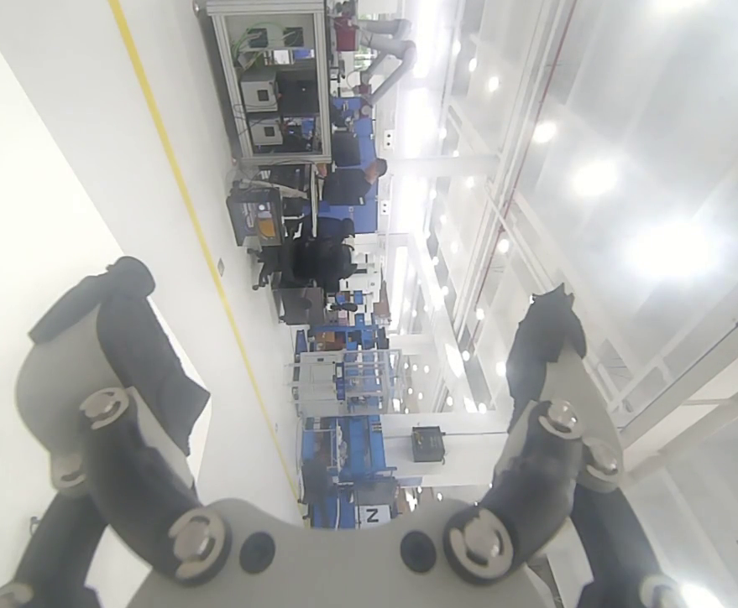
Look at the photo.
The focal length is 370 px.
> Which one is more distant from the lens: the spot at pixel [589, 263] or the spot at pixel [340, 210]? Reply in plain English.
Probably the spot at pixel [589, 263].
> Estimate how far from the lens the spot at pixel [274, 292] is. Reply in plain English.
About 14.8 ft from the camera.
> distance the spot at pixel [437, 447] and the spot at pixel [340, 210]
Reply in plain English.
Roughly 14.3 ft in a straight line.
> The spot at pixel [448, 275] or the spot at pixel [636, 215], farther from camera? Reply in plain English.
It would be the spot at pixel [448, 275].
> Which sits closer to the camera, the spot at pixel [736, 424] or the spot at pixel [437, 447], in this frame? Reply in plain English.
The closer one is the spot at pixel [736, 424].
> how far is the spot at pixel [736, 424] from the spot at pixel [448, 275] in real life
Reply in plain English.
Roughly 13.1 ft in a straight line.
